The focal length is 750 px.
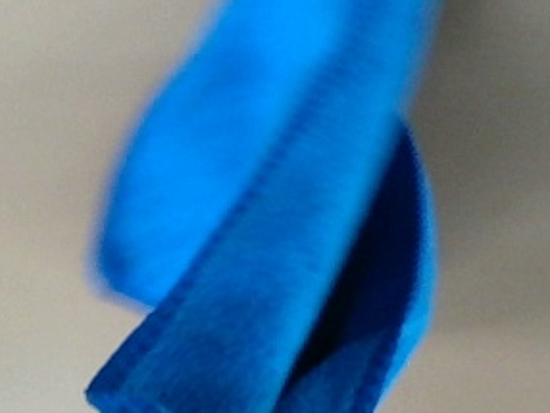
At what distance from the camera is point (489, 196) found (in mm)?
337

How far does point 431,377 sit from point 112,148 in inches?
8.08

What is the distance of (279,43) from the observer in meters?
0.278

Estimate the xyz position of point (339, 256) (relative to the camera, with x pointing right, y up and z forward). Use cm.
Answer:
(1.5, -1.2, 17.8)

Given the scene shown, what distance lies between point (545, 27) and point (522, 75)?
0.83 inches

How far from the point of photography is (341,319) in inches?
7.50

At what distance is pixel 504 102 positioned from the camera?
314 millimetres

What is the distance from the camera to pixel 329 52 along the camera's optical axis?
22.7 centimetres

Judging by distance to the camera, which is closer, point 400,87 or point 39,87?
point 400,87

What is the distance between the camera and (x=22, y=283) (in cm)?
43.6

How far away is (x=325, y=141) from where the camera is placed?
0.194 m

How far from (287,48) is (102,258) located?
5.91 inches

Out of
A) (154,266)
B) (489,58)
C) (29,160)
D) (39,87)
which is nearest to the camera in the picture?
(489,58)

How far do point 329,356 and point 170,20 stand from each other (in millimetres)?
203

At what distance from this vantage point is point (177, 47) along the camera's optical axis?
1.100 feet

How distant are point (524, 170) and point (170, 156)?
15.4cm

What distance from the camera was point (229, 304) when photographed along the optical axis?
15.5 centimetres

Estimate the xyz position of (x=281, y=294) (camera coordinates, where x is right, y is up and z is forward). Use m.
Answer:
(0.001, -0.019, 0.161)

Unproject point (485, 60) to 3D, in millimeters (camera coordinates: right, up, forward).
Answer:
(86, 60, 307)

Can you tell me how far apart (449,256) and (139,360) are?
238mm

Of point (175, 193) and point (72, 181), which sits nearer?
point (175, 193)

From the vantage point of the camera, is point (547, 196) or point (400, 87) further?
point (547, 196)

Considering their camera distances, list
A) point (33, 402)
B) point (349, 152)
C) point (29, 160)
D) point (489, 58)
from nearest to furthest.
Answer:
point (349, 152) < point (489, 58) < point (29, 160) < point (33, 402)
